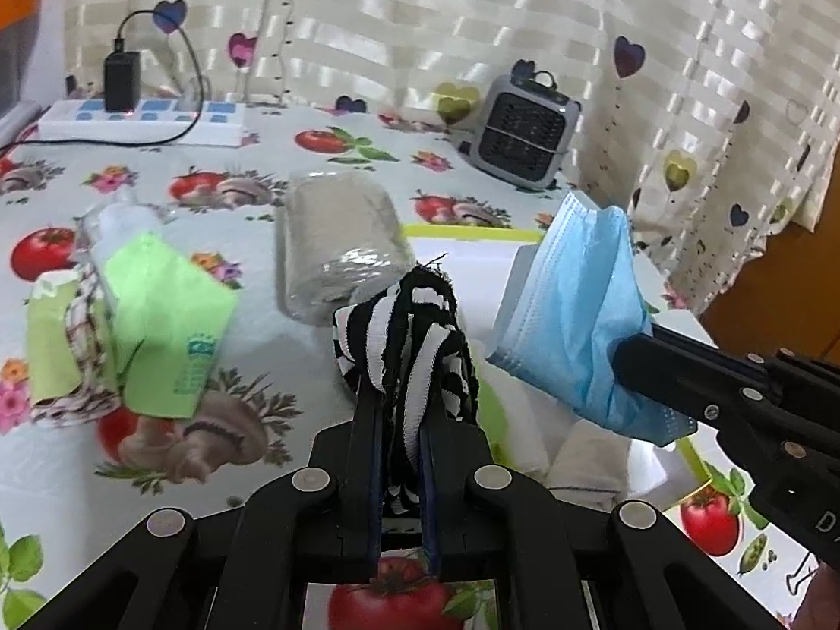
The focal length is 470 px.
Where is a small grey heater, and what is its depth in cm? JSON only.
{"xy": [527, 121], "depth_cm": 54.5}
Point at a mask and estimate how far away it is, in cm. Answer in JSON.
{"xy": [573, 302], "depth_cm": 15.6}
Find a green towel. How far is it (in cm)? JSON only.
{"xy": [172, 310], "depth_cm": 27.2}
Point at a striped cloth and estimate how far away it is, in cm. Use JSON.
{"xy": [400, 340], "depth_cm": 11.1}
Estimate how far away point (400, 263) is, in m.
0.302
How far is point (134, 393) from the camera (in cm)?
23.8
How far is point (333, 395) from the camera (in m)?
0.281
